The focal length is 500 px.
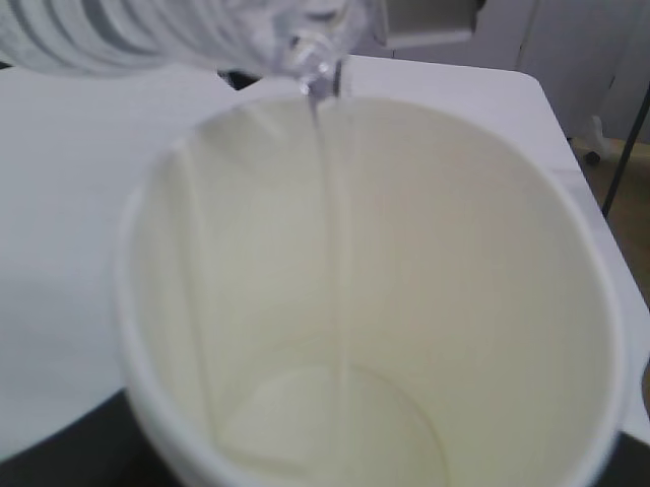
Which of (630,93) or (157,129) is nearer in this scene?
(157,129)

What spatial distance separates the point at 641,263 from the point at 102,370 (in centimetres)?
139.1

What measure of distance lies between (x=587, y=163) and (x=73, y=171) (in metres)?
1.624

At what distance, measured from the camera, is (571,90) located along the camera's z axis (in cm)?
156.5

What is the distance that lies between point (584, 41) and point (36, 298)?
1609 millimetres

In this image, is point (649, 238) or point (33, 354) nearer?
point (33, 354)

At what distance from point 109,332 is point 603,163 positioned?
5.637 feet

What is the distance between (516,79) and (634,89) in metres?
1.274

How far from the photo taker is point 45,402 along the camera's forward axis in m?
0.219

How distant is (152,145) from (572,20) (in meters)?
1.431

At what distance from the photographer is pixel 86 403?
0.219 metres

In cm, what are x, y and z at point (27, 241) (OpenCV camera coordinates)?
(-17.7, 0.9, 30.0)

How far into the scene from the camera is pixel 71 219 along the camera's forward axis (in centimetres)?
31.8

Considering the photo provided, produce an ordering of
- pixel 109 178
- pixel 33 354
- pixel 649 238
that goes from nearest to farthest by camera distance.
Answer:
pixel 33 354 < pixel 109 178 < pixel 649 238

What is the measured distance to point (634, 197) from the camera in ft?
4.952

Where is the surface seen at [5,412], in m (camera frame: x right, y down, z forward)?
(-0.136, 0.079, 0.214)

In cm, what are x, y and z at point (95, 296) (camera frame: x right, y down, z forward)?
(-12.2, 3.7, 26.8)

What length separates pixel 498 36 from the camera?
1.481 meters

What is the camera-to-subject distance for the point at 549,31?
1458 mm

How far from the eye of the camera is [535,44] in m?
1.483

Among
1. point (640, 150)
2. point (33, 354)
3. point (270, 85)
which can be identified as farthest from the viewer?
point (640, 150)

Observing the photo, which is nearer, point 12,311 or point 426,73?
point 12,311

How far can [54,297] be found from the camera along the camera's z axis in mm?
266
